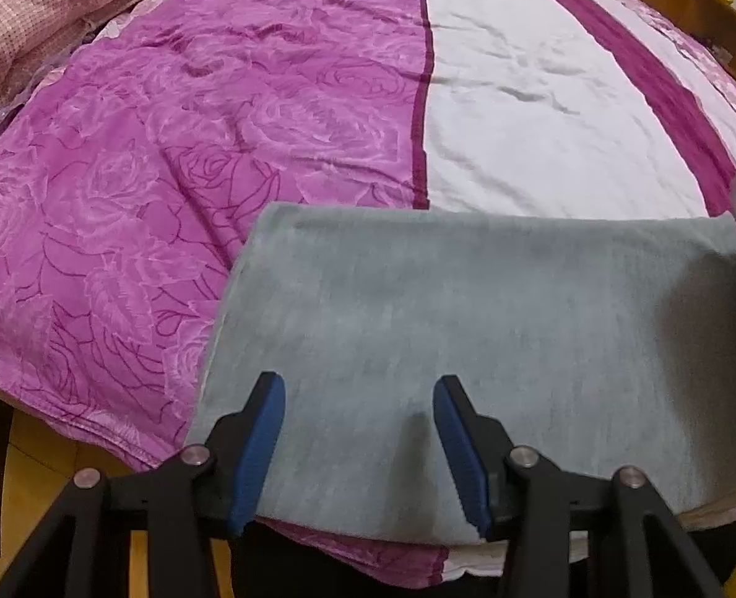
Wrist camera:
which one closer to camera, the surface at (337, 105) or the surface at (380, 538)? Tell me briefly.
The closer one is the surface at (380, 538).
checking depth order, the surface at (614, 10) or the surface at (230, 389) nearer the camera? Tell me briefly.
The surface at (230, 389), by the look of it.
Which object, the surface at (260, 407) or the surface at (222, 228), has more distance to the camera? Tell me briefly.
The surface at (222, 228).
